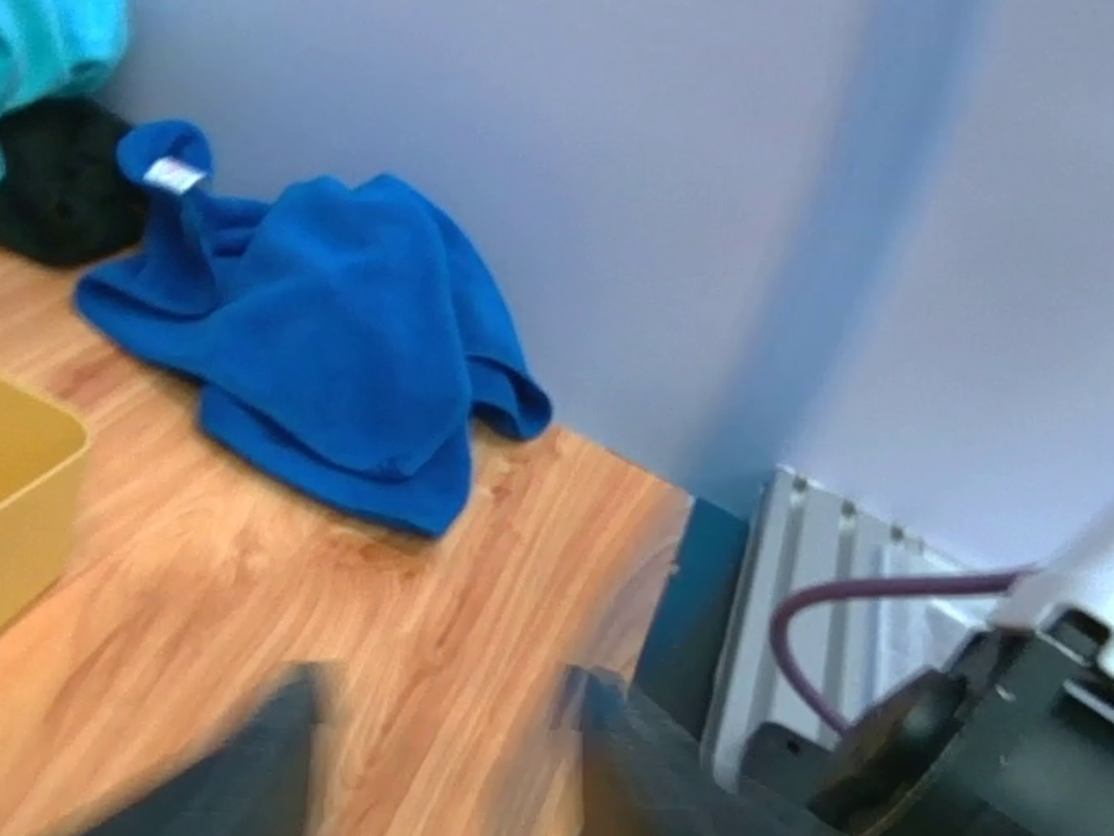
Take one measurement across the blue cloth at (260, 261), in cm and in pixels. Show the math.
Actual size ≈ 21.9 cm
Edge pixels: (129, 135), (469, 460)
Apparent size = √((469 − 129)² + (460 − 135)²) = 470 px
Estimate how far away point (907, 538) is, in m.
0.584
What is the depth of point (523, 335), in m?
0.581
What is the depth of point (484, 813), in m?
0.348
